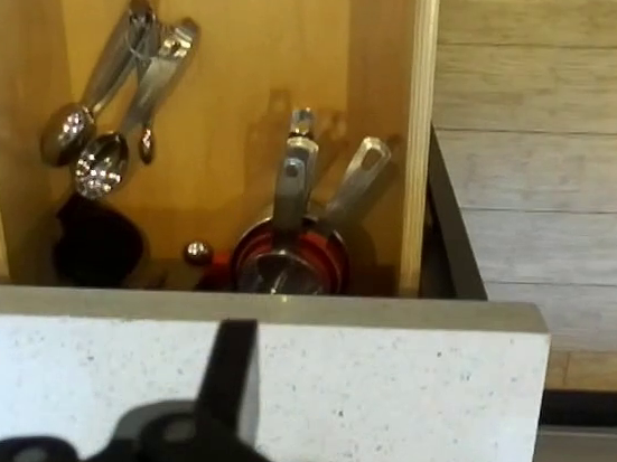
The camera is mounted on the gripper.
From the surface at (344,22), how far is the surface at (233,435)? I need it in cm. Leave out the unit. 44.6
Work out whether the surface at (233,435) or the surface at (215,217) is the more distant one. surface at (215,217)
Could you estimate how far the surface at (344,22) is from the camera? I need it in cm. Leave out the unit. 53.1
